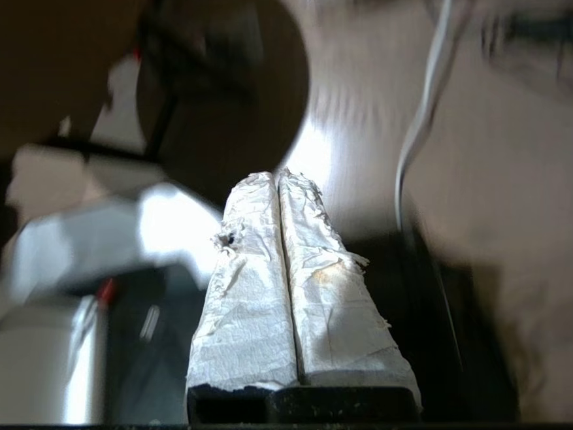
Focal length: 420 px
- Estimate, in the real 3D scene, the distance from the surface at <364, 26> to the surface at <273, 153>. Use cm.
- Estimated: 26.7 centimetres.
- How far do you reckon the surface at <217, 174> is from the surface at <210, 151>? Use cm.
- Somewhere around 4.6 centimetres.
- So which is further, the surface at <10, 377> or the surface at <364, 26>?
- The surface at <364, 26> is the farther one.
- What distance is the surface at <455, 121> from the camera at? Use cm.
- Maybe 72.1 centimetres.
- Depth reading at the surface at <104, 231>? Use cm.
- 55.3 centimetres from the camera.
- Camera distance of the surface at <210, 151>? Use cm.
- Roughly 80.7 centimetres.
